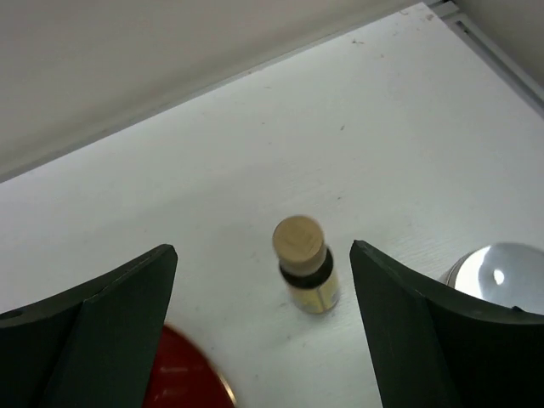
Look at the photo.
For this photo, is the small tan-capped yellow bottle at pixel (304, 263) or the spot at pixel (346, 39) closer to the camera?
a) the small tan-capped yellow bottle at pixel (304, 263)
b) the spot at pixel (346, 39)
=> a
Give me the direct distance from the spot at pixel (85, 312) to the small tan-capped yellow bottle at pixel (304, 263).
a) 12.2 centimeters
b) 45.0 centimeters
c) 18.8 centimeters
d) 29.1 centimeters
=> a
What's the depth of the spot at pixel (151, 185) in this frame?
a) 26.0 centimeters
b) 40.4 centimeters
=> b
What's the spatial distance between the spot at pixel (291, 64) and the spot at pixel (159, 353)?
a) 38.0 centimeters
b) 18.3 centimeters
c) 162.6 centimeters
d) 78.6 centimeters
=> a
